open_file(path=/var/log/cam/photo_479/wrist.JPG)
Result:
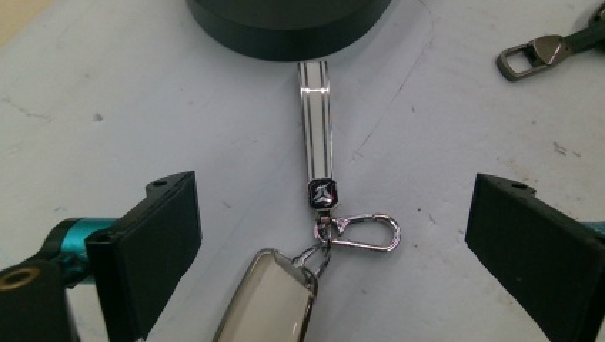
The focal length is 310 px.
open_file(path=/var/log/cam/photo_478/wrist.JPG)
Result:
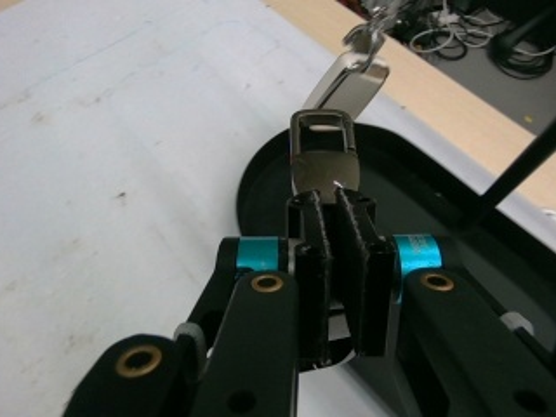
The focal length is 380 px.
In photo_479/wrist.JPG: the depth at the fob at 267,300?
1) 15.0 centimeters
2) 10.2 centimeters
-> 1
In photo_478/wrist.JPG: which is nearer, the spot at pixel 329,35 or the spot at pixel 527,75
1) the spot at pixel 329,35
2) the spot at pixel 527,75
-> 1
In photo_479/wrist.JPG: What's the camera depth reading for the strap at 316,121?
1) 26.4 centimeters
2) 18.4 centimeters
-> 2
